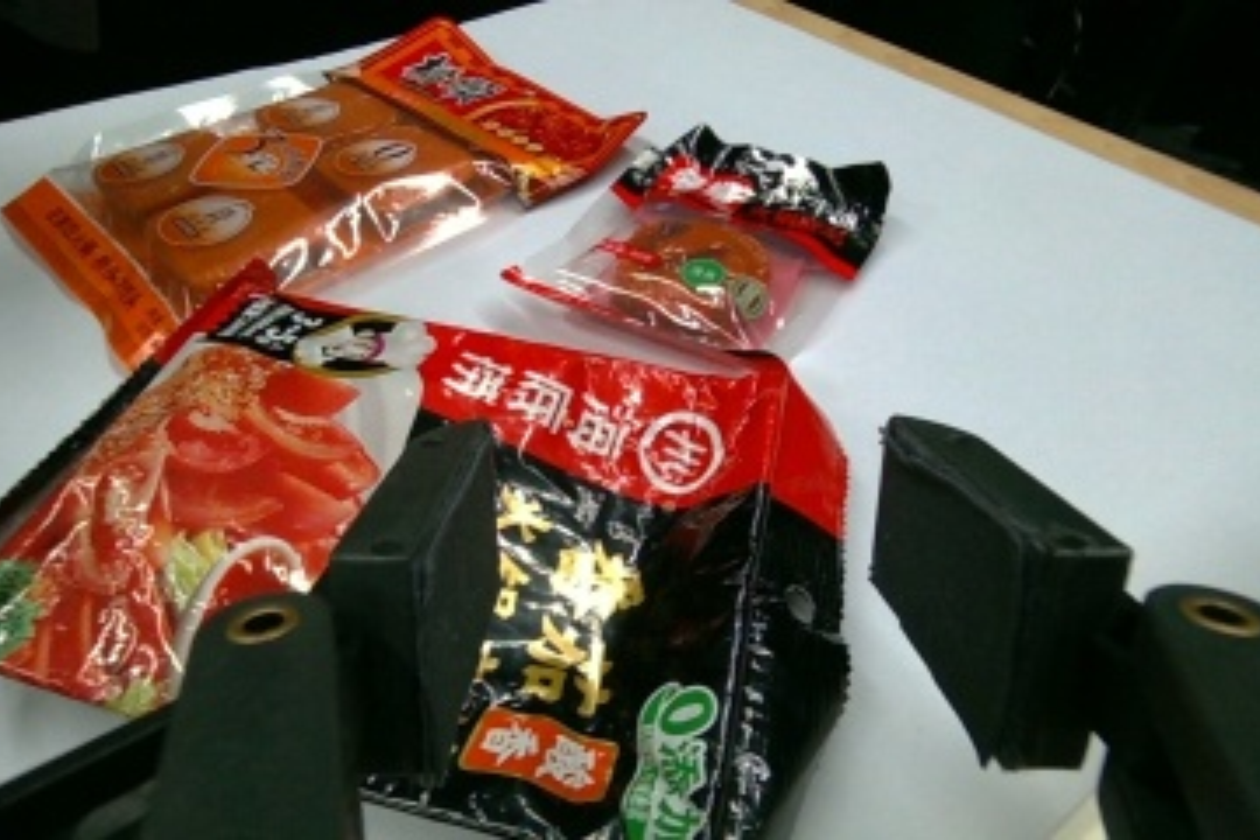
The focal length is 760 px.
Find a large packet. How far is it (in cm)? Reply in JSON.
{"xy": [341, 176], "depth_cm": 33.4}
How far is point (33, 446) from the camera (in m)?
0.26
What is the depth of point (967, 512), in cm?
7.9
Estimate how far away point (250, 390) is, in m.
0.21
